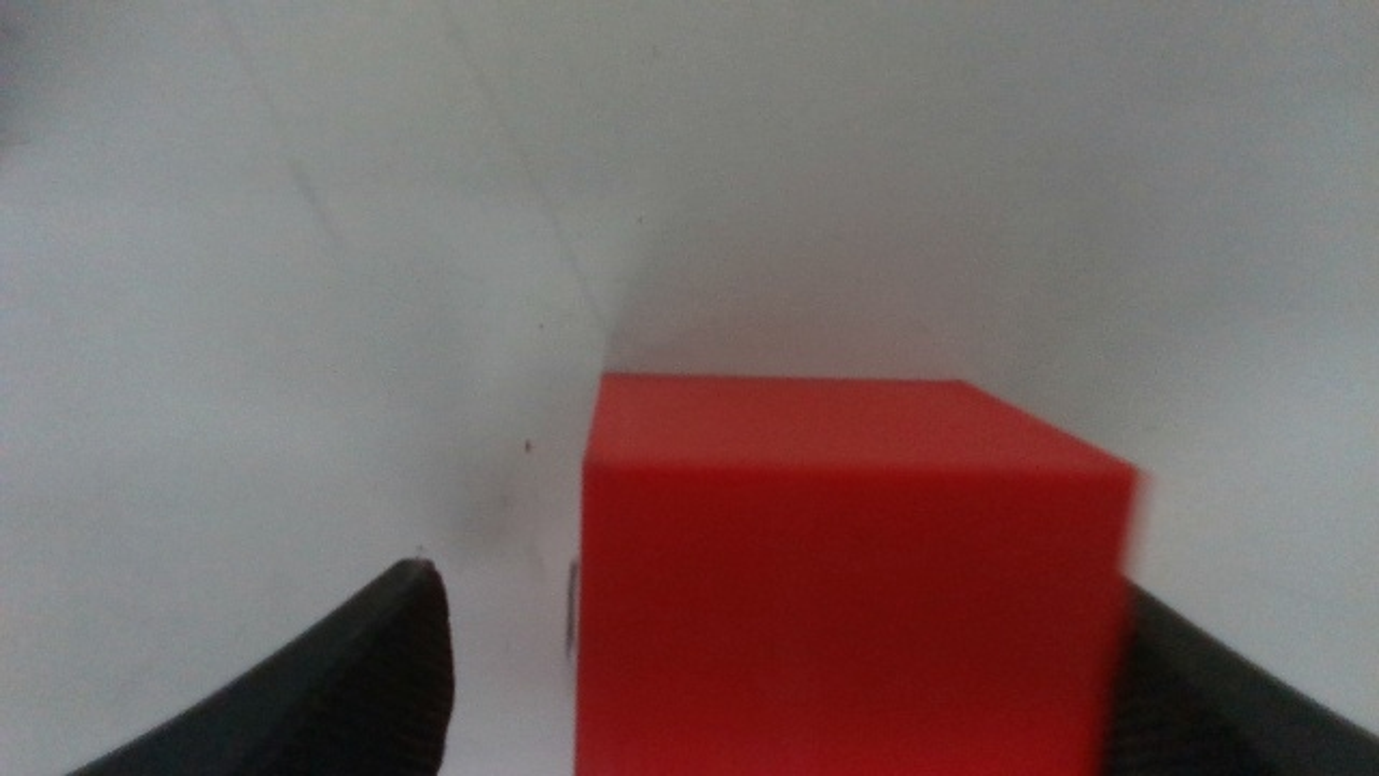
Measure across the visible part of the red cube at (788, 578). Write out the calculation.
True size ≈ 5.6 cm
Opposite edges: (581, 574), (1124, 585)
Apparent size = √((1124 − 581)² + (585 − 574)²) = 543 px
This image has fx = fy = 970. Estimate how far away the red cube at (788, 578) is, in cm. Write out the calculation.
Distance from the camera = focal length × true size / apparent size = 970 × 5.6 / 543 = 10.0 cm
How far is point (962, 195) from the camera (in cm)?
12.4
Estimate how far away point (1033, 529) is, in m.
0.10
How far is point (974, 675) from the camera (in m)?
0.10
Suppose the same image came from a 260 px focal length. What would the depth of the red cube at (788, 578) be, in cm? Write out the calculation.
Distance from the camera = focal length × true size / apparent size = 260 × 5.6 / 543 = 2.7 cm
